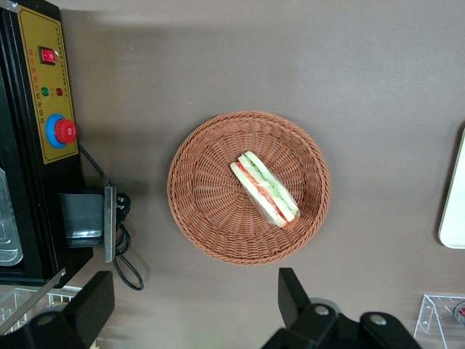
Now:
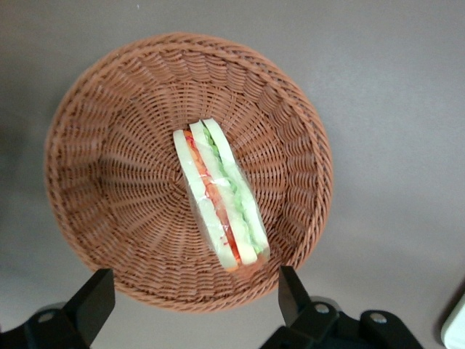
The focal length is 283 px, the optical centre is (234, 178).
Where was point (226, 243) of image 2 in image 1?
[277, 213]
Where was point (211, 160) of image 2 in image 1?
[255, 174]
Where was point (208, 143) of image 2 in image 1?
[251, 165]
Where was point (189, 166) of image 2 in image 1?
[245, 181]
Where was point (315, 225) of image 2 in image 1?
[325, 191]
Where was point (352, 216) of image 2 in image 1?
[350, 179]
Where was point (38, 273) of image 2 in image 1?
[174, 268]
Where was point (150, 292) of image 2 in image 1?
[243, 257]
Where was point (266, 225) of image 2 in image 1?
[298, 199]
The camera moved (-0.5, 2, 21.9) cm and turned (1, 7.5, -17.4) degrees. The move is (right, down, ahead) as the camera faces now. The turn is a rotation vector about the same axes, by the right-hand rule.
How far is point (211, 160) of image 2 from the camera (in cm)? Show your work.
Same point in image 1: (255, 174)
Lens distortion: small
Without the rotation = (255, 174) rotated by (-1, -7.5, 17.4) degrees = (218, 180)
Shift in y = 180 - 160 = 20 px
Pixels from centre = 180 - 178 = 2 px
Depth = (focal length * move down - pixels from centre * move ahead) / shift = (283 * 2 - 2 * 21.9) / 20 = (566 - 43.8) / 20 = 522.2 / 20 = 26.1 cm
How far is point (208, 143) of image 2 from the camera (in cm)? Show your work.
Same point in image 1: (251, 165)
Lens distortion: small
Without the rotation = (251, 165) rotated by (-1, -7.5, 17.4) degrees = (217, 170)
Shift in y = 170 - 143 = 27 px
Pixels from centre = 170 - 178 = -8 px
Depth = (focal length * move down - pixels from centre * move ahead) / shift = (283 * 2 - (-8) * 21.9) / 27 = (566 - (-175.2)) / 27 = 741.2 / 27 = 27.5 cm
